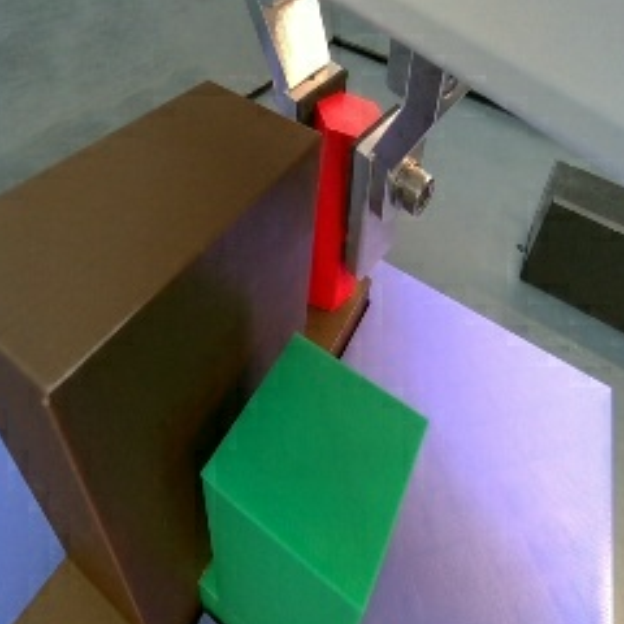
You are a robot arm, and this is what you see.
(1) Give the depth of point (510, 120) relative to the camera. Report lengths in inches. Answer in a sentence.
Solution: The camera is separated from point (510, 120) by 17.6in.
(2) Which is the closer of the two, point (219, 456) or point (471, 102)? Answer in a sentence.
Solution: In this photo, of point (219, 456) and point (471, 102), the one closer to the camera is point (219, 456).
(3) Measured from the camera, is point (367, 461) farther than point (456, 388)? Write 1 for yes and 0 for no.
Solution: 0
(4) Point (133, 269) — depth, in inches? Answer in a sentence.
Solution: By my estimate, point (133, 269) is 2.1in from the camera.
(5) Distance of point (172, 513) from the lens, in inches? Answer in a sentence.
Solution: Point (172, 513) appears at a camera distance of 2.9in.
